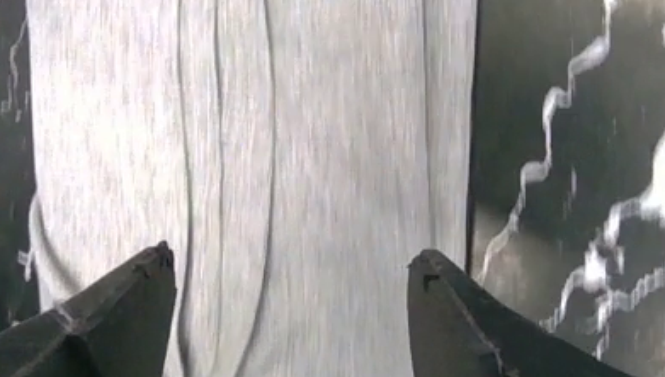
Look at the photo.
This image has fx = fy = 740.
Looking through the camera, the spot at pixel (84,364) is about 91 mm away.
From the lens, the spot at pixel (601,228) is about 230 mm away.
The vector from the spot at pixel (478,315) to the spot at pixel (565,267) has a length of 139 mm.
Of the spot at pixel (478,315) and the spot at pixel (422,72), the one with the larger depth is the spot at pixel (422,72).
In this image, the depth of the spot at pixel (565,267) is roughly 236 mm.
